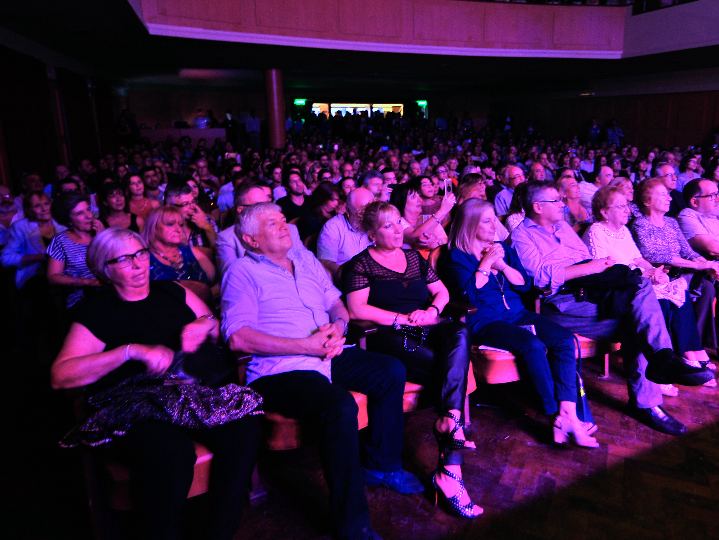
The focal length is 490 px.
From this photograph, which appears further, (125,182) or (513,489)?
(125,182)

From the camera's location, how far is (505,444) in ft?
7.45

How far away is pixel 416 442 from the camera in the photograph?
2371 millimetres

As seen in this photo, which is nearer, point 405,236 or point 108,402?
point 108,402

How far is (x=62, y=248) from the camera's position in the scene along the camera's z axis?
2805mm

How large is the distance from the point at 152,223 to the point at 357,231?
115 centimetres

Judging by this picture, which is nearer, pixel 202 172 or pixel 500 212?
pixel 500 212

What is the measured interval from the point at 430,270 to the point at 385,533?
1.09 metres

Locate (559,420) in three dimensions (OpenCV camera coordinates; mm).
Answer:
(924, 691, 2202)

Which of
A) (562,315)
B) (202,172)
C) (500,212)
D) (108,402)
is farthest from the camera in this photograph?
(202,172)

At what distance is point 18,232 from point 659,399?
160 inches

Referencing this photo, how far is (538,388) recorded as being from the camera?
7.05 feet

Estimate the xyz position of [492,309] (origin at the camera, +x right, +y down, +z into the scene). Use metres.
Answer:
(0.66, 0.19, 2.36)

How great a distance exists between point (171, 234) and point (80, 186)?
8.55 feet

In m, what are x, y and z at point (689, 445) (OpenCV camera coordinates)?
(1.52, 0.81, 2.12)

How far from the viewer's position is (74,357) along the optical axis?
170cm

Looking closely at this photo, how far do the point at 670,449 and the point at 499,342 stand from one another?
92 cm

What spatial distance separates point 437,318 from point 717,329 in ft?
6.38

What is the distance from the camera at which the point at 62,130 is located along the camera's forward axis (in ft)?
30.5

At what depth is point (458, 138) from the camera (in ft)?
48.2

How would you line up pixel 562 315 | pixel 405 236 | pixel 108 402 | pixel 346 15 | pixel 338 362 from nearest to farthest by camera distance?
pixel 108 402 < pixel 338 362 < pixel 562 315 < pixel 405 236 < pixel 346 15

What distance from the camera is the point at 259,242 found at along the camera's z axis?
2020 mm

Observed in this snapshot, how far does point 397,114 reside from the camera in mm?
18681
